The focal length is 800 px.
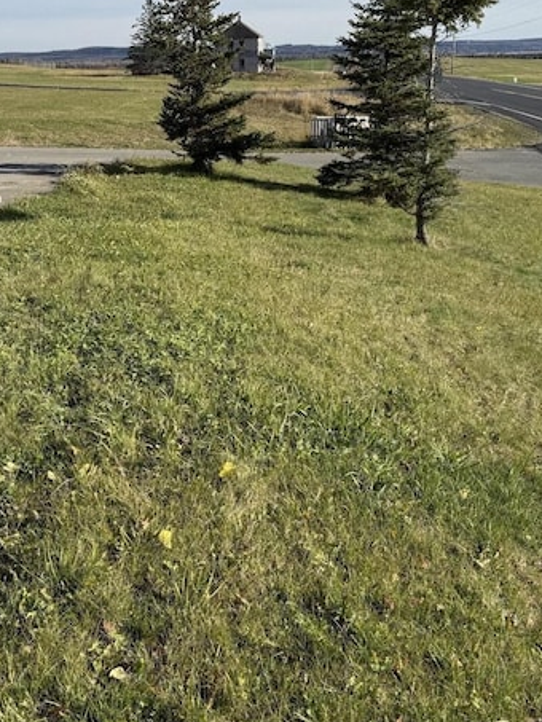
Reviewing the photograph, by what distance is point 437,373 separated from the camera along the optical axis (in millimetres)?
6312

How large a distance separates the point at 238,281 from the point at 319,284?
114 centimetres

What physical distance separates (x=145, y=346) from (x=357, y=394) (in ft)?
4.84

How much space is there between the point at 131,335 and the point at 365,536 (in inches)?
95.8

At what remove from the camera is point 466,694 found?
10.2 ft

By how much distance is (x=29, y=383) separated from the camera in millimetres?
4740

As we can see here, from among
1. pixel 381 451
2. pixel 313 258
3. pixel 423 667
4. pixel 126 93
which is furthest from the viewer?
pixel 126 93

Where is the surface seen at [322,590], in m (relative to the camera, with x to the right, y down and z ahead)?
(0.22, 1.00, 3.50)

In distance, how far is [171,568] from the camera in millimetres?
3426

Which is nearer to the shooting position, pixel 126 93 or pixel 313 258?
pixel 313 258

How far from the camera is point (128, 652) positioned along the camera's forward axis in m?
2.98

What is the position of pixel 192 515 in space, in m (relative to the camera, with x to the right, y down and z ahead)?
(-0.38, 0.74, 3.79)

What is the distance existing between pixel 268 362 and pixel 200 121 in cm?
1156

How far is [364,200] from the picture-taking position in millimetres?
16580

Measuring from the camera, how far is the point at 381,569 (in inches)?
147

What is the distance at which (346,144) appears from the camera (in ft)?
52.6

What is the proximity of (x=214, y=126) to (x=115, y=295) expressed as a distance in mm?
10412

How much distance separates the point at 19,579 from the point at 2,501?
563mm

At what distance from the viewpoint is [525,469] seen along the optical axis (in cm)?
512

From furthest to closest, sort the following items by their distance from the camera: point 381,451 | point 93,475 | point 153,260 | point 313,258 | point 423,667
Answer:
1. point 313,258
2. point 153,260
3. point 381,451
4. point 93,475
5. point 423,667

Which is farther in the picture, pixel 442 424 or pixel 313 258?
pixel 313 258

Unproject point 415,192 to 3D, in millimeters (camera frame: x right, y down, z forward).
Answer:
(2567, -3052, 14795)

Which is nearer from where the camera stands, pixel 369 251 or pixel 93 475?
pixel 93 475
